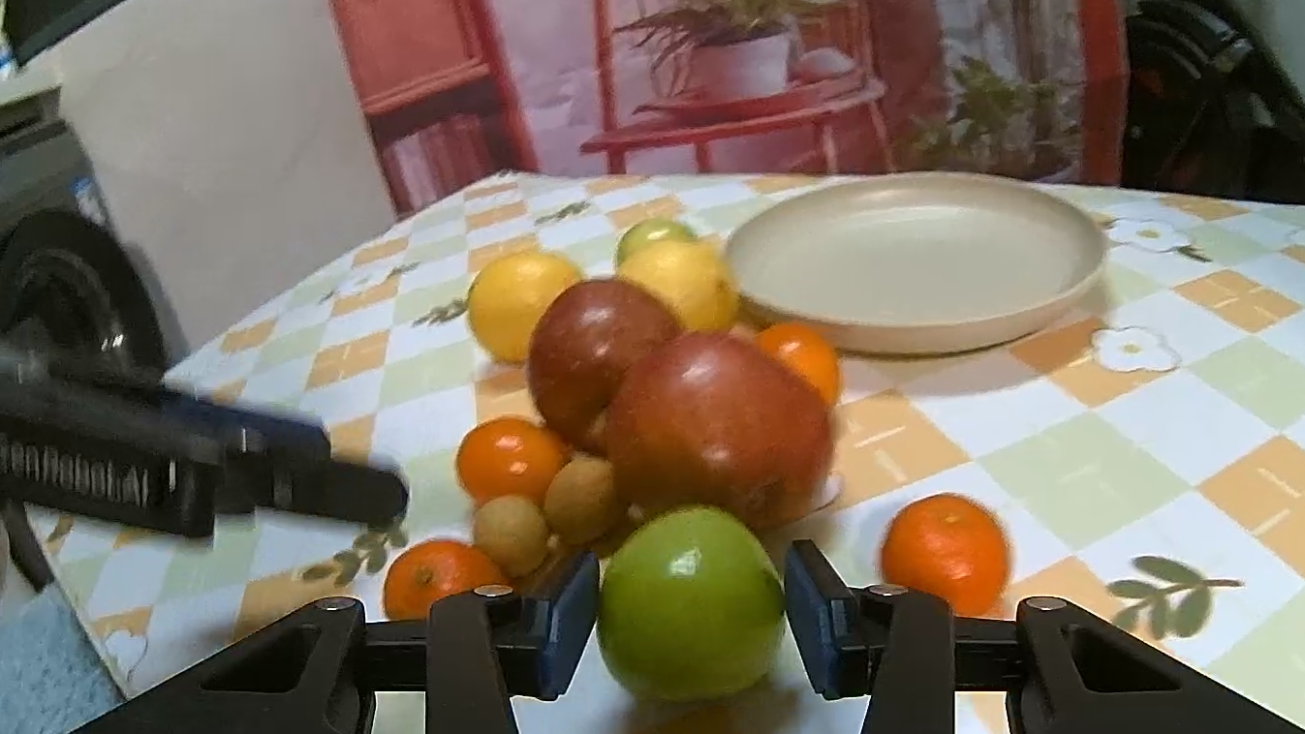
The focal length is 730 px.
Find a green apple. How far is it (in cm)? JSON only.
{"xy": [692, 603], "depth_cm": 12.9}
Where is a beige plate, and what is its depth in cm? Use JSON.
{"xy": [919, 264], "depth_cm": 36.9}
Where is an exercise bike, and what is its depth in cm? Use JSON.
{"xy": [1266, 98], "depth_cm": 84.3}
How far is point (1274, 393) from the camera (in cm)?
22.4
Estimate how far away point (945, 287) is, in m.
0.34
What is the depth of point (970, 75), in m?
1.03
